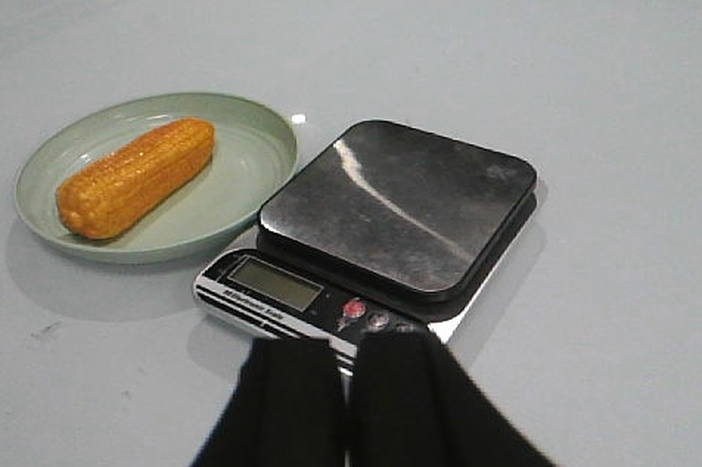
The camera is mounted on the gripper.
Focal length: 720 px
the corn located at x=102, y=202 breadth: 4.6 cm
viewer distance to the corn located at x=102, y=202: 45.5 cm
